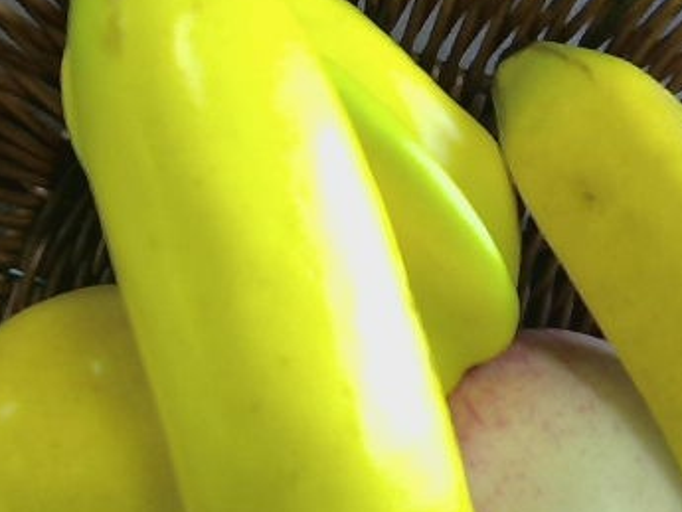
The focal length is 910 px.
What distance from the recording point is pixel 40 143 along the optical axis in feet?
0.658

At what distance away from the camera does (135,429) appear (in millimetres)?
160

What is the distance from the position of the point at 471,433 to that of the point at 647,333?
0.121ft

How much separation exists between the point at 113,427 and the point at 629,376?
0.098m

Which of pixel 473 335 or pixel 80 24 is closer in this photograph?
pixel 80 24

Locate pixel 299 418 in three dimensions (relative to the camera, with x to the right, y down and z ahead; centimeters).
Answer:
(-0.5, 2.0, 11.8)

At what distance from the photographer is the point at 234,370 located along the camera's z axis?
119mm

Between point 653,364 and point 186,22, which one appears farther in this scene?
point 653,364

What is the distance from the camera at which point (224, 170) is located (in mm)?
116

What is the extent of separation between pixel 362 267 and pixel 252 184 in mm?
18

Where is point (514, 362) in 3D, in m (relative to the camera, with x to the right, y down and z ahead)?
(0.034, 0.021, 0.188)

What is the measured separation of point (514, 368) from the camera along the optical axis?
0.611ft

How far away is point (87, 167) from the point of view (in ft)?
0.427

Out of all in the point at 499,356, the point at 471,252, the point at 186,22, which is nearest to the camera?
the point at 186,22

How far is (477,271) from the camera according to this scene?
0.167 meters

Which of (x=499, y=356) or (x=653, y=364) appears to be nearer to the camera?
(x=653, y=364)

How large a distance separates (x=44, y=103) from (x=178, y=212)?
0.303ft

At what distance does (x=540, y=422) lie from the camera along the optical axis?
176 mm

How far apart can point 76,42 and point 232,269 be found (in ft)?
0.133

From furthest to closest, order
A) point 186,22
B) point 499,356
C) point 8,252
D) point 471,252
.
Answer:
point 8,252
point 499,356
point 471,252
point 186,22

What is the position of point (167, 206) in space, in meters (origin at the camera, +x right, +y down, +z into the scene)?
(-0.023, -0.006, 0.118)

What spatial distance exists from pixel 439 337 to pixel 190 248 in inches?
2.65

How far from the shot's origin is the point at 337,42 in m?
0.164
